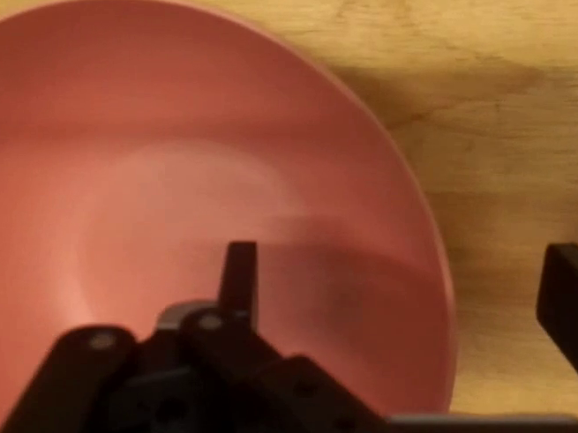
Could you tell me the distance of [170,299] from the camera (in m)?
0.24

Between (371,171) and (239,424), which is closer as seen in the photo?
(239,424)

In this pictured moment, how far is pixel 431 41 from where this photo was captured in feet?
0.71

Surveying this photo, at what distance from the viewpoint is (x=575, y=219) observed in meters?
0.22

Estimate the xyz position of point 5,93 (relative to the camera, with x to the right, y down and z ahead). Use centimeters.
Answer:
(-8.8, -3.8, 19.9)

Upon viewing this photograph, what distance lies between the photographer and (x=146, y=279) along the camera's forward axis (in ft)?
0.81

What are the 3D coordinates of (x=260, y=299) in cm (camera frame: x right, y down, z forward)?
(-1.0, 3.0, 23.7)

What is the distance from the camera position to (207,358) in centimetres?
11.0

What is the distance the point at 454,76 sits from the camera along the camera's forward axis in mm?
216

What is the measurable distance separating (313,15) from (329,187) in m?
0.06

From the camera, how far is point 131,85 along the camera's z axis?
0.21m

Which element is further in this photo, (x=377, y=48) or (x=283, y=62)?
(x=377, y=48)

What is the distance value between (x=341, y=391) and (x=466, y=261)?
0.477ft

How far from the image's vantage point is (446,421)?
0.10m

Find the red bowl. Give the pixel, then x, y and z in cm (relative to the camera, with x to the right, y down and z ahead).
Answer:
(138, 228), at (-5.7, 0.5, 24.3)

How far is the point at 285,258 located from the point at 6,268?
0.10 metres

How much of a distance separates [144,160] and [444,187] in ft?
0.35
